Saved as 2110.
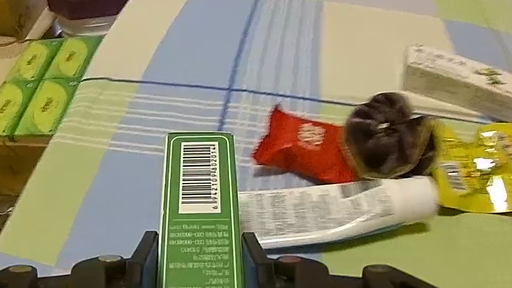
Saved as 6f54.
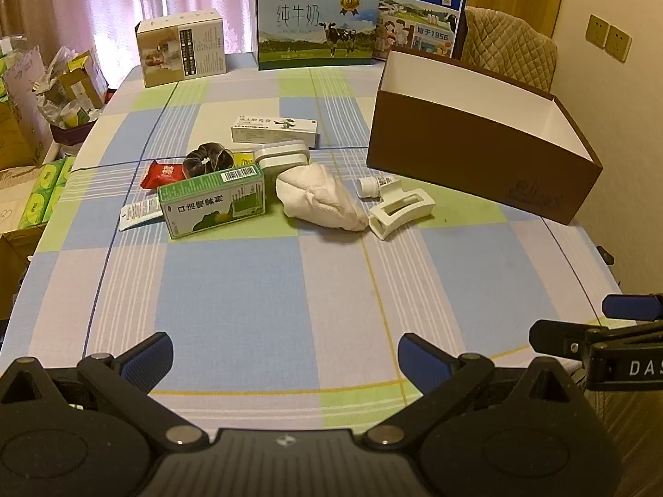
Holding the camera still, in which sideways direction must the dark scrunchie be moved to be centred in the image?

right

